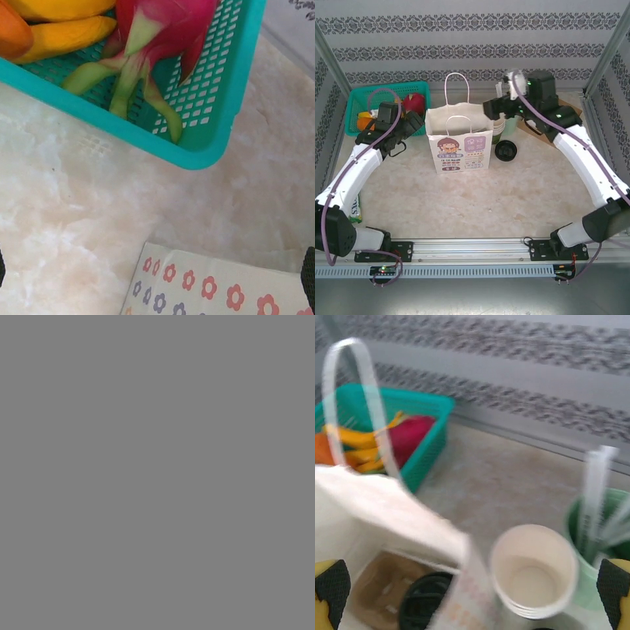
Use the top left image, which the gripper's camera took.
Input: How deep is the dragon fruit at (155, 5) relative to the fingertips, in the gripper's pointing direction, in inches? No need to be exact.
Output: 8
